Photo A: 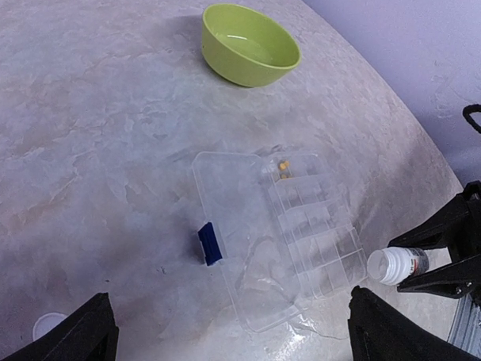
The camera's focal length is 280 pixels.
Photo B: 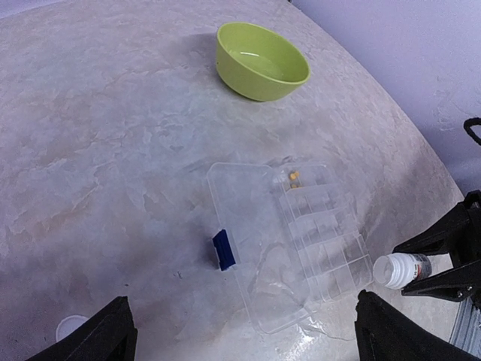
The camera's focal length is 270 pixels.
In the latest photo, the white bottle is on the right.
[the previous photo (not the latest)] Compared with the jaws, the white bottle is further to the right in the image.
